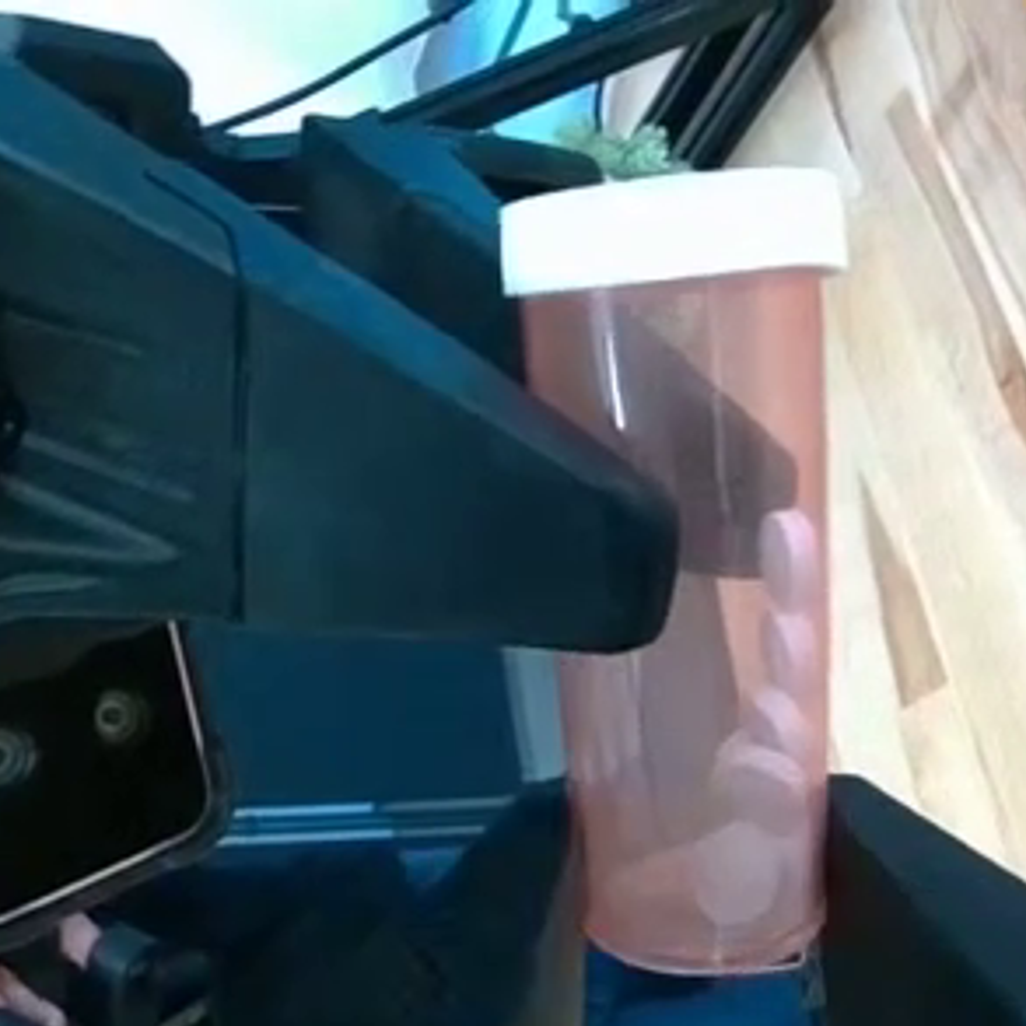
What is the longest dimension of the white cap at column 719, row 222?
about 2.6 centimetres
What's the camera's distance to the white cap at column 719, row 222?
about 8.4 centimetres
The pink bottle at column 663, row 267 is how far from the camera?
about 8.5 centimetres
